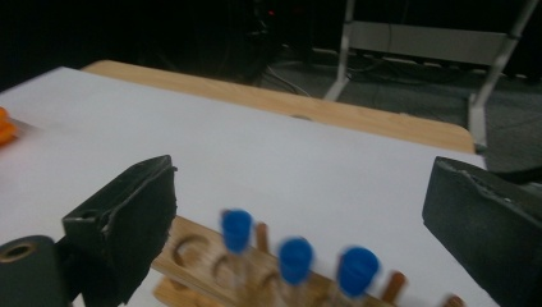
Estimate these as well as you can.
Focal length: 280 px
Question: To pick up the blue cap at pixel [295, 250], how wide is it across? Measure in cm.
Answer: 1.4 centimetres

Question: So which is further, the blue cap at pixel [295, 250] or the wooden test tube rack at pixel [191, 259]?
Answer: The wooden test tube rack

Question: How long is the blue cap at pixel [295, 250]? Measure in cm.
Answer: 2.1 centimetres

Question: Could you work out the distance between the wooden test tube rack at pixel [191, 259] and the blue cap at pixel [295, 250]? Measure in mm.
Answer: 76 millimetres

